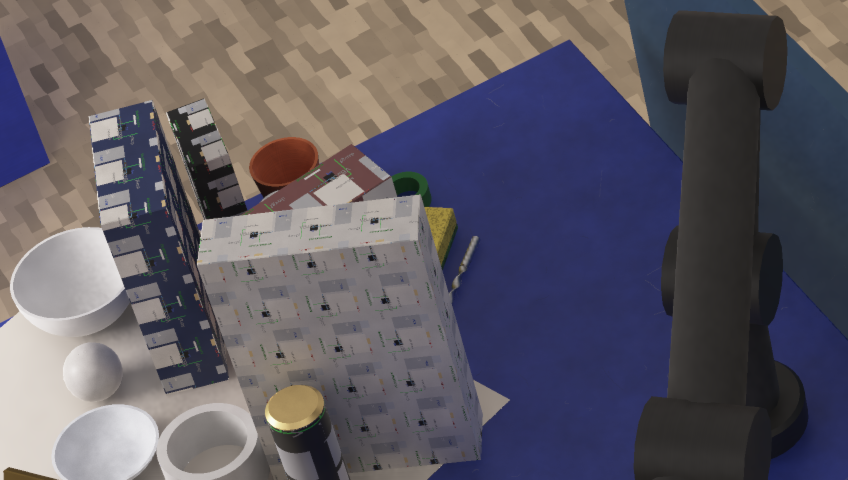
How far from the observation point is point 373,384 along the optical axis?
275.0cm

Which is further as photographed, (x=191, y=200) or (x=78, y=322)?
(x=191, y=200)

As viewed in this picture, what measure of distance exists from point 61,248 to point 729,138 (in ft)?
2.728

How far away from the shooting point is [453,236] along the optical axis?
3.025 meters

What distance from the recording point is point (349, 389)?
275.6 centimetres

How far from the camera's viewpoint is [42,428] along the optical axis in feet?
9.704

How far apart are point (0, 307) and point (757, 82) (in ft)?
6.726

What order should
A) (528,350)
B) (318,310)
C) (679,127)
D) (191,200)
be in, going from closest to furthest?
1. (318,310)
2. (528,350)
3. (679,127)
4. (191,200)

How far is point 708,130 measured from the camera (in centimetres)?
251.9

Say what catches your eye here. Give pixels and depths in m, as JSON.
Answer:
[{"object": "ball", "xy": [92, 372], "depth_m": 2.929}, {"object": "box", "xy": [346, 328], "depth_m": 2.700}]

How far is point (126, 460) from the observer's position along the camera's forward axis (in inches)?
114.16

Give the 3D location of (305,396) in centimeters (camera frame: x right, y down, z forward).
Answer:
(-10.4, 13.8, 272.9)

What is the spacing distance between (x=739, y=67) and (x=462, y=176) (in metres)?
0.577

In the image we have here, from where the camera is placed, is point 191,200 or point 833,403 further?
point 191,200

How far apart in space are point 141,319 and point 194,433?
0.383ft

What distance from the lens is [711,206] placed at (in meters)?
2.467

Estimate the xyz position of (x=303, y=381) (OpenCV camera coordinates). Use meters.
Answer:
(-0.107, 0.125, 2.751)

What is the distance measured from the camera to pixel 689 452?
2.313 m
